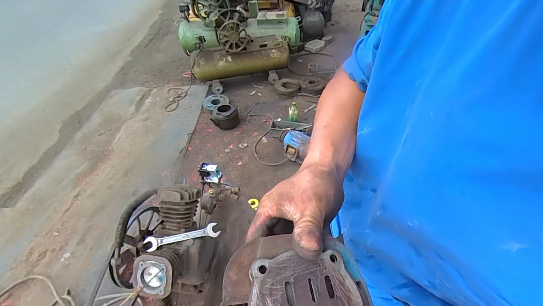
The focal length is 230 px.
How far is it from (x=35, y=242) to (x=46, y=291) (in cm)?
43.7

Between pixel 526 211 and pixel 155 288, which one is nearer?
pixel 526 211

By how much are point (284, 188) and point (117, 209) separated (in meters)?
1.813

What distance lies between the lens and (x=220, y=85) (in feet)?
8.731

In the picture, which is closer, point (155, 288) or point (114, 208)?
point (155, 288)

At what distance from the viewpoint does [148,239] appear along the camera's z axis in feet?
2.351

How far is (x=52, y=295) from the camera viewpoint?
4.140 ft

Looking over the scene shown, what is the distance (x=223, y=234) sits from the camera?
3.339 ft

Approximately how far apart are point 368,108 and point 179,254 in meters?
0.671

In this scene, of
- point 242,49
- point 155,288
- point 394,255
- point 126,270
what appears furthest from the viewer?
point 242,49

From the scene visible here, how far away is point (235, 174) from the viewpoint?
1769mm

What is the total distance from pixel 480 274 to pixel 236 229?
37.64 inches

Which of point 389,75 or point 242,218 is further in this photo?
point 242,218

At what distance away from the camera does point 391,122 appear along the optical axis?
281mm

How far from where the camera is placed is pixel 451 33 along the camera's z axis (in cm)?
20.1

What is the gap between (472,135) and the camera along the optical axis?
0.588ft

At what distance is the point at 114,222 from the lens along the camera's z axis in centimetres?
157.2

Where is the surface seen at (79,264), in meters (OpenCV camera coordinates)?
(-1.152, 0.673, 1.411)

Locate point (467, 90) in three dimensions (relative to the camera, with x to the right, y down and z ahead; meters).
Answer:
(0.151, -0.049, 0.181)

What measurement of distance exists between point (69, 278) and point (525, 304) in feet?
6.291

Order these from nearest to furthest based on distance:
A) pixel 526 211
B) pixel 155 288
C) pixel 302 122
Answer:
pixel 526 211 < pixel 155 288 < pixel 302 122

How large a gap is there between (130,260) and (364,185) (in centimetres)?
79.2

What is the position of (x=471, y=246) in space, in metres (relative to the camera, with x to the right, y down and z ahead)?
(0.166, 0.077, 0.195)
